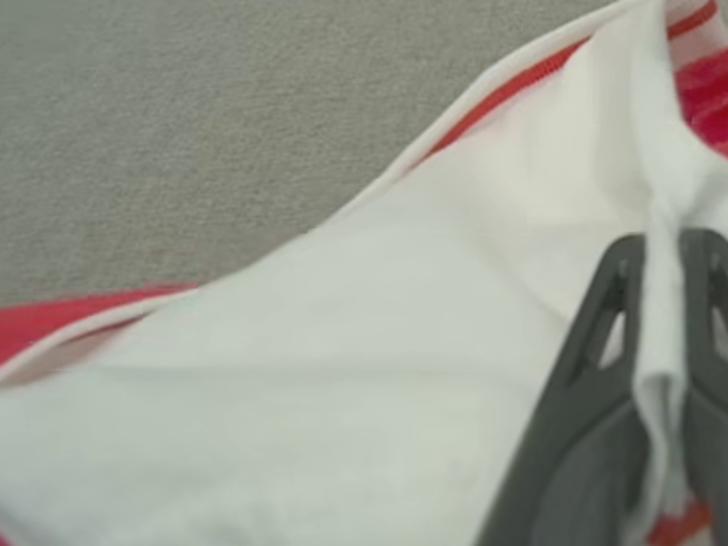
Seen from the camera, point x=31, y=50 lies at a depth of 15.9 inches.
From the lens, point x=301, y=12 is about 13.3 inches away.
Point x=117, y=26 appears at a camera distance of 15.3 inches.
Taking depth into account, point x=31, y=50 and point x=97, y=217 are 5.2 inches apart.
